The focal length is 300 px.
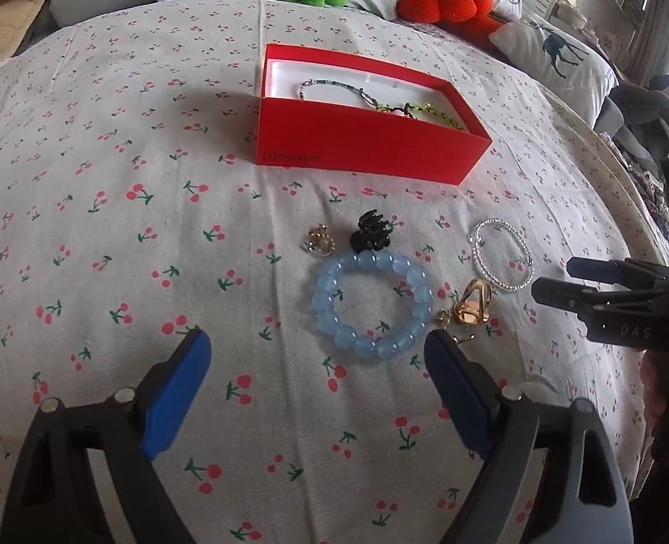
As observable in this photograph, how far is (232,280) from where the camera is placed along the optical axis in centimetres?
14.2

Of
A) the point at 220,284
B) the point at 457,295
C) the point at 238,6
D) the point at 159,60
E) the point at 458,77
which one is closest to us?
the point at 220,284

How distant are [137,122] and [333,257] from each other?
0.191 m

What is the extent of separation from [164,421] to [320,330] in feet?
0.292

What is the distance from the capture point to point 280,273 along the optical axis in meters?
0.152

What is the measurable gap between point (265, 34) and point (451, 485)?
1.542ft

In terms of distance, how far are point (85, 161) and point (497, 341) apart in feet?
1.016

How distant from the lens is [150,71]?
21.2 cm

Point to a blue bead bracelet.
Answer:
(372, 305)

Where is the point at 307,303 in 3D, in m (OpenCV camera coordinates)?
(-0.014, 0.016, 0.148)

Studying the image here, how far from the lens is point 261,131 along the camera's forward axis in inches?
6.59

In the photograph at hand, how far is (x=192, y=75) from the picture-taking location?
21.7 cm

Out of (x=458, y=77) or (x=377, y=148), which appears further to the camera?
(x=458, y=77)

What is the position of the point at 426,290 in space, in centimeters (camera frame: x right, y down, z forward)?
(5.5, 1.1, 17.1)

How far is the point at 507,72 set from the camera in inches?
16.67

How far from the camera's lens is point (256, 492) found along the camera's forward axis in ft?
0.310

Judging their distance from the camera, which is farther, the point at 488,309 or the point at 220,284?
the point at 488,309

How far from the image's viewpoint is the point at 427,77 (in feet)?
0.740
